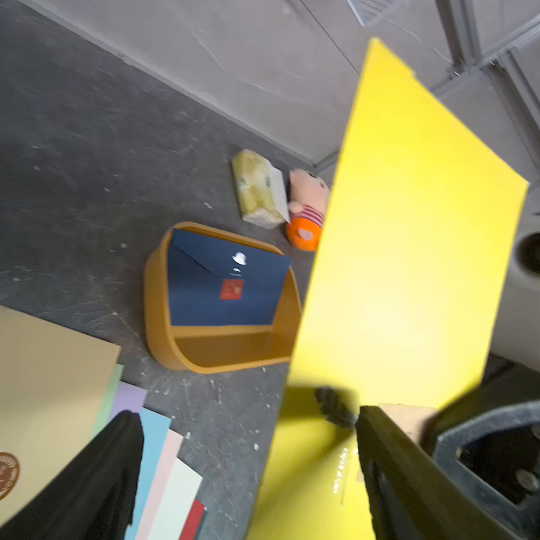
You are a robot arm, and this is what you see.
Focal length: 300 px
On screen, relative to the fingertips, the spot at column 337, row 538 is lower.
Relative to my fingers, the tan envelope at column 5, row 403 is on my left.
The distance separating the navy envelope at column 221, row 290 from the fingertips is 30.0 cm.
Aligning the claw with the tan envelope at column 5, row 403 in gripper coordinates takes 19.5 cm left and 11.8 cm down.
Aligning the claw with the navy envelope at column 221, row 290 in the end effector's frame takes 3.5 cm left and 12.3 cm down.
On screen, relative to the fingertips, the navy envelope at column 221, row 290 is higher.
